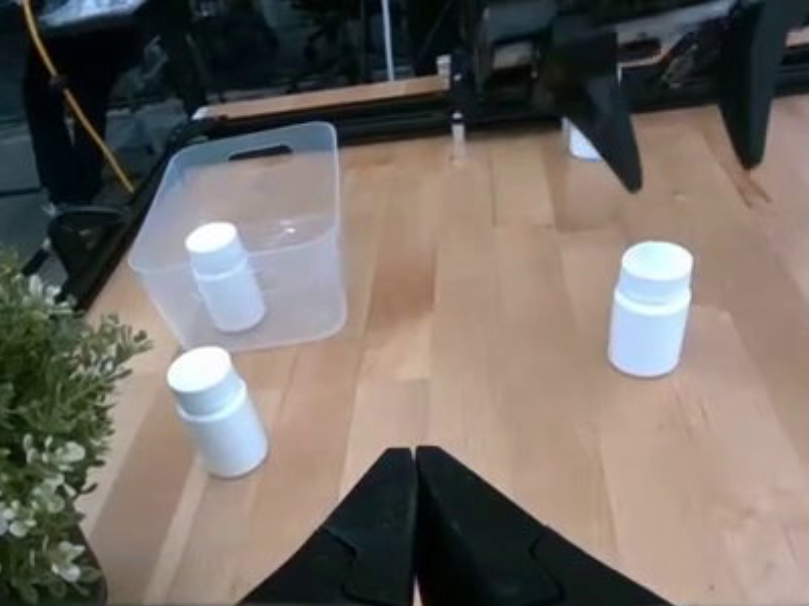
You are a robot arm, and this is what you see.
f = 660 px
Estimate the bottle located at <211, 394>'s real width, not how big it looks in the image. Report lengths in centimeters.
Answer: The bottle located at <211, 394>: about 3.5 cm.
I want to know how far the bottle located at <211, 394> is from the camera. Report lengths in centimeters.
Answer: It's roughly 34.6 cm from the lens.
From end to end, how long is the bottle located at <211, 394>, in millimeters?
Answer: It's 77 mm long.
